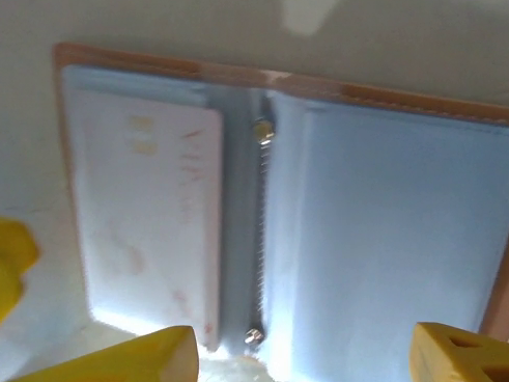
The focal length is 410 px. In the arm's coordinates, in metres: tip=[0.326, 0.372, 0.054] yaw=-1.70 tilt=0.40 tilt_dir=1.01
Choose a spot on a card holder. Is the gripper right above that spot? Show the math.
Card holder: pixel (385, 210)
Going straight down, the gripper lands at: (337, 286)
Offset right in the image: about 0.012 m
Offset up in the image: about 0.026 m
Image right, in the arm's axes = (cos(yaw), sin(yaw)) = (cos(-1.70), sin(-1.70)) = (-0.129, -0.992)
Image up, in the arm's axes = (-sin(yaw), cos(yaw)) = (0.992, -0.129)
Move = offset right * image right + offset up * image up = 0.012 * (-0.129, -0.992) + 0.026 * (0.992, -0.129) = (0.024, -0.015) m
Target = tip + move = (0.326, 0.372) + (0.024, -0.015) = (0.350, 0.357) m
Length of the move = sqrt(0.024^2 + (-0.015)^2) = 0.028 m
Lined up (within 0.02 m)? 0.028 >= 0.02, so no
